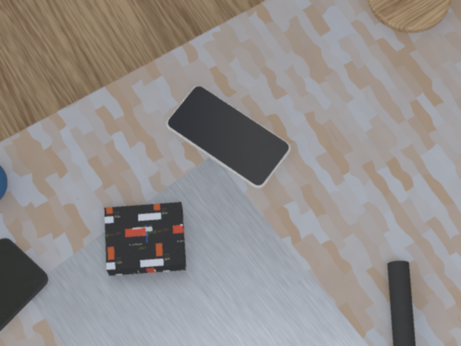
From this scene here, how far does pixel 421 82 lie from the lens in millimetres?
1281

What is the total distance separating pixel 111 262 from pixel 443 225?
38.7 centimetres

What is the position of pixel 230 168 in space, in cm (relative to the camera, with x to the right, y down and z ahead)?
(0.0, -0.6, 123.7)

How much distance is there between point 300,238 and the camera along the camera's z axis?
1.214 m

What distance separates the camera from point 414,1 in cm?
130.4

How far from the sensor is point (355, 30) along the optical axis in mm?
1307

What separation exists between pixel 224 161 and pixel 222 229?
83mm

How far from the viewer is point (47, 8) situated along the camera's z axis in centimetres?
209.1

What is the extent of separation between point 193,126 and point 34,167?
197mm

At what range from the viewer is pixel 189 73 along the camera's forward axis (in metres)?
1.290

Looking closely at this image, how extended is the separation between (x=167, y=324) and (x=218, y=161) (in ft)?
0.668

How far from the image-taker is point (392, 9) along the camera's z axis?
130.1cm

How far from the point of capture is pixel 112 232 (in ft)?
3.904

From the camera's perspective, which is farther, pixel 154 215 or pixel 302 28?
pixel 302 28

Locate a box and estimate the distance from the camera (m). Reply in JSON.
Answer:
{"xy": [145, 238], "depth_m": 1.187}

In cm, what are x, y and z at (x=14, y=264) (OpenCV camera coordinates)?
(-24.8, 10.6, 119.9)
